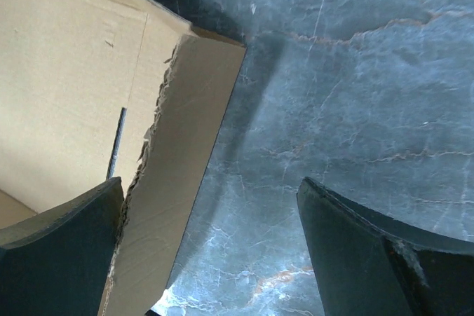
The along-axis distance from the fingertips to the box located at column 75, row 84 works out to 8.3 cm.
